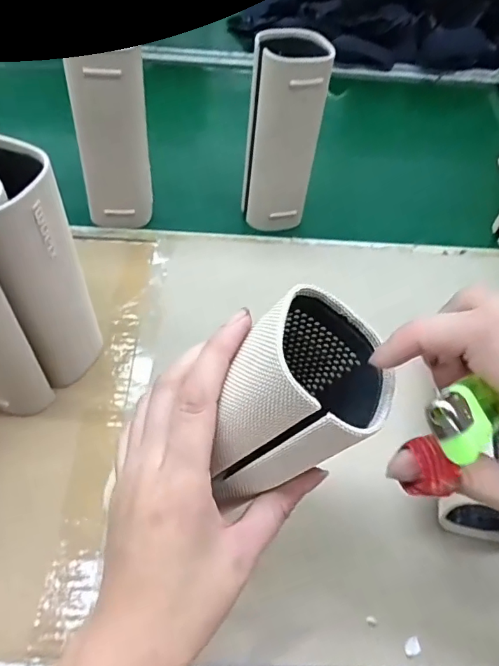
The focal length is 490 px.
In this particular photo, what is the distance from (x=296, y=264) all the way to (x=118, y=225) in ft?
0.635

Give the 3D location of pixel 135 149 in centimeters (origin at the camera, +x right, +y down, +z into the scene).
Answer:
(-11.1, -17.8, 47.8)

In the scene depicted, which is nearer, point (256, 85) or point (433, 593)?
point (433, 593)

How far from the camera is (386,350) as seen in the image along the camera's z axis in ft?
0.639

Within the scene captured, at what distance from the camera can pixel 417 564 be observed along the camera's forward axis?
0.346 m

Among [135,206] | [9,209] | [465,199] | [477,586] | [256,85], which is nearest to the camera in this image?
[9,209]

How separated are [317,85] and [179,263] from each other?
0.207 meters

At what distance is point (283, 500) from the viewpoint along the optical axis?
0.747 feet

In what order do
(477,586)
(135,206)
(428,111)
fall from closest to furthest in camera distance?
(477,586)
(135,206)
(428,111)

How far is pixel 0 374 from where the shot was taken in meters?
0.348

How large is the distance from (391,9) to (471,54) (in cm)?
16.2

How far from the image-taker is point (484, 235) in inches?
23.49

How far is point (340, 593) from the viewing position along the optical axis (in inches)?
14.01

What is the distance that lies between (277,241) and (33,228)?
0.955 ft

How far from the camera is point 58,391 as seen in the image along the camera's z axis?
0.394 metres

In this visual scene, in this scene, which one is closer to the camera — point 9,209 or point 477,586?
point 9,209

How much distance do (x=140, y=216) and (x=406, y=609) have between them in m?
0.428

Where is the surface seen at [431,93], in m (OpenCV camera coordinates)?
(0.298, -0.392, 0.805)

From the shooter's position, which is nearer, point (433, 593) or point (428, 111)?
point (433, 593)

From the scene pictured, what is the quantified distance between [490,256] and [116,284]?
0.399 meters

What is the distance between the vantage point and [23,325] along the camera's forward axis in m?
0.324

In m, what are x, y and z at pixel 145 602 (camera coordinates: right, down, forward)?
(-0.042, 0.108, 0.197)

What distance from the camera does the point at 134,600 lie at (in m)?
0.200
